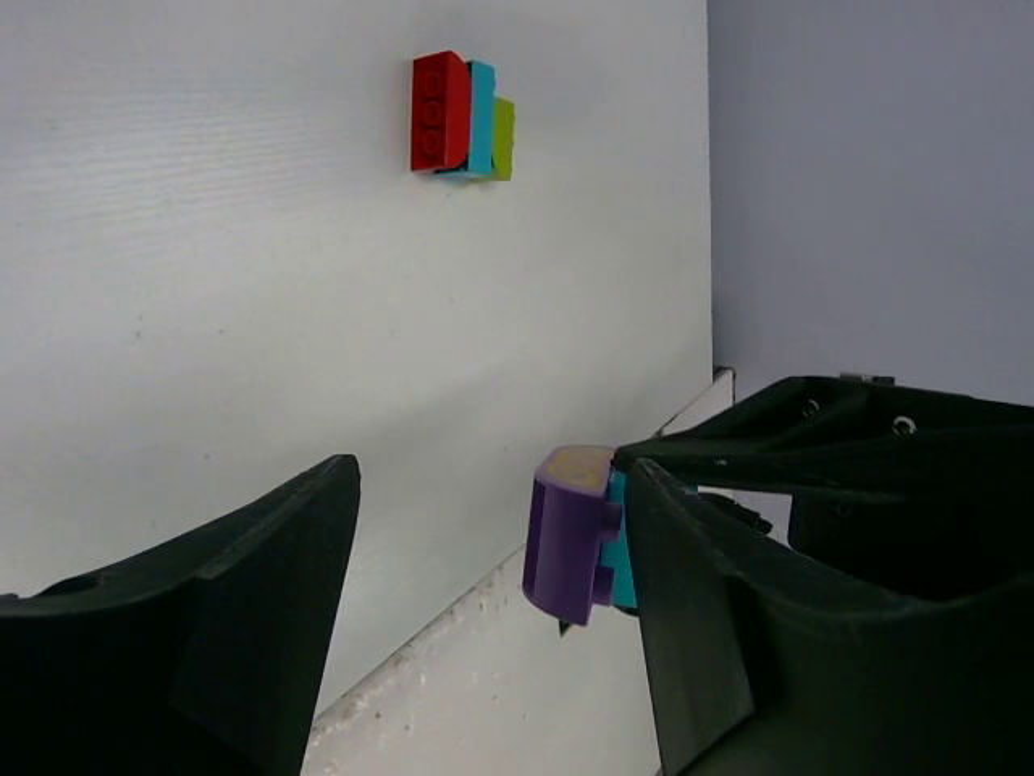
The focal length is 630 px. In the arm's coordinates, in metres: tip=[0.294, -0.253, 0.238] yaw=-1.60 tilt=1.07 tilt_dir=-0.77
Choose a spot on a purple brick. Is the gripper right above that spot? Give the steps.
Purple brick: pixel (566, 534)
Going straight down, the gripper lands at: (134, 382)
Gap right in the picture ~ 0.007 m
Gap up in the picture ~ -0.014 m
Picture right, in the arm's axes = (cos(yaw), sin(yaw)) = (cos(-1.60), sin(-1.60)) = (-0.029, -1.000)
Picture up, in the arm's axes = (-sin(yaw), cos(yaw)) = (1.000, -0.029)
Move = gap right * picture right + gap up * picture up = 0.007 * (-0.029, -1.000) + (-0.014) * (1.000, -0.029) = (-0.014, -0.007) m
Goal = tip + move = (0.294, -0.253) + (-0.014, -0.007) = (0.280, -0.260) m
Length of the move = sqrt((-0.014)**2 + (-0.007)**2) = 0.016 m
Lined up (within 0.02 m)? 0.016 < 0.02, so yes
